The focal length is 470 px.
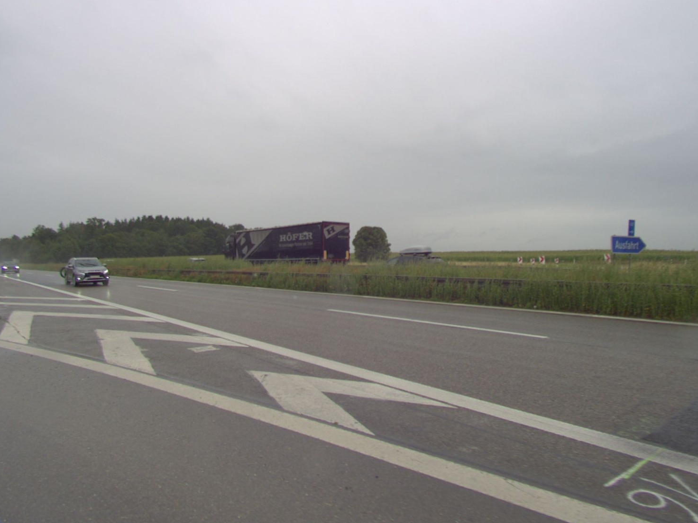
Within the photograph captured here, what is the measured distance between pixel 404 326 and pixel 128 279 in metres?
38.4

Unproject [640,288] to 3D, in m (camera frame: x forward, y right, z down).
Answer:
(10.98, 6.66, 0.61)

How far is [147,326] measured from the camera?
10.4 meters

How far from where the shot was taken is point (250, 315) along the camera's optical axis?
12.2m

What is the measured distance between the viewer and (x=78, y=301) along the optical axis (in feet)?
58.6

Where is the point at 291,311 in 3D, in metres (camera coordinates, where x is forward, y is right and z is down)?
(12.96, -1.59, 1.32)

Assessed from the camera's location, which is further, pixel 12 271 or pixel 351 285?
pixel 12 271

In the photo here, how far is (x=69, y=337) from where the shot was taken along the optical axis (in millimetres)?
9058

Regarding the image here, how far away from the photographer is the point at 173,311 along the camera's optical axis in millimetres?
13575

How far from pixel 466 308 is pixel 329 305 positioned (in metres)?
4.10

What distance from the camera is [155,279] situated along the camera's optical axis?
3603cm

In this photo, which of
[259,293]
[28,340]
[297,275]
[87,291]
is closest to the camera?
[28,340]

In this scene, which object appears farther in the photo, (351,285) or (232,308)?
(351,285)

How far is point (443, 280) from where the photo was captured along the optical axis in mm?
15550

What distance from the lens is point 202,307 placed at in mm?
14569

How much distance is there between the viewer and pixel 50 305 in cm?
1601

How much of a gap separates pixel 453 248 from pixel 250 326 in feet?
42.0

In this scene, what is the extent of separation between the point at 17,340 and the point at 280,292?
13.2 m

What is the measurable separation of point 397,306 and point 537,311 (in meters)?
3.76

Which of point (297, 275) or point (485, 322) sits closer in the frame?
point (485, 322)

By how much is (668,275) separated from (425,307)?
5.78m

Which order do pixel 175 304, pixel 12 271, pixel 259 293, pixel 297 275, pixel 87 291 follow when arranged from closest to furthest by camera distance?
1. pixel 175 304
2. pixel 259 293
3. pixel 297 275
4. pixel 87 291
5. pixel 12 271

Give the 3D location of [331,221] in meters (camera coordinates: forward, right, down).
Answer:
(32.56, -1.21, -2.65)
